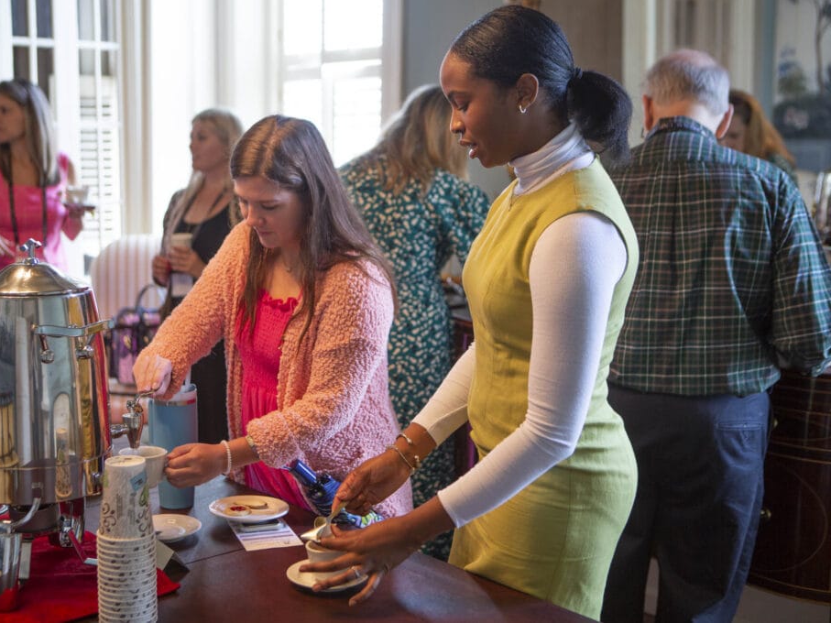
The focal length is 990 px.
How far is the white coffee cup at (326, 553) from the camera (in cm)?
128.2
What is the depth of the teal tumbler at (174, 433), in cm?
163.1
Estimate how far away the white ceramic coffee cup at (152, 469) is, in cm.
143.4
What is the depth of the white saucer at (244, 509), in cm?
157.6
